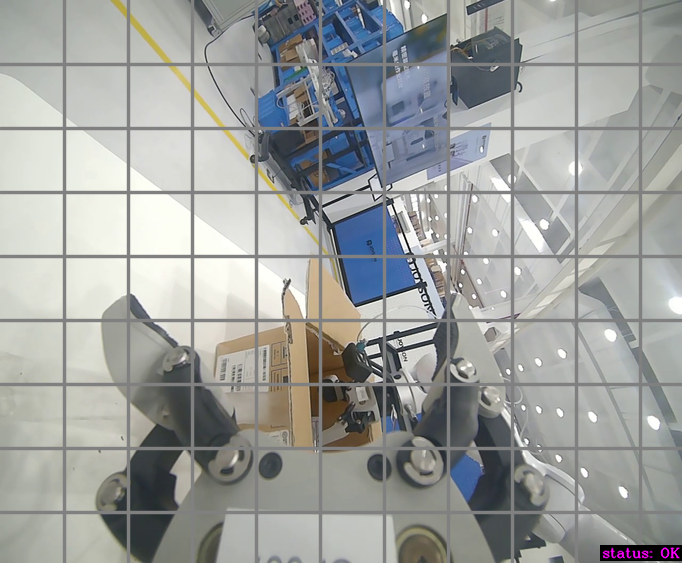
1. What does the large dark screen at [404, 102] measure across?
2.7 feet or so.
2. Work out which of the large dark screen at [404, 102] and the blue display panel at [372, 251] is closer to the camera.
The large dark screen is closer to the camera.
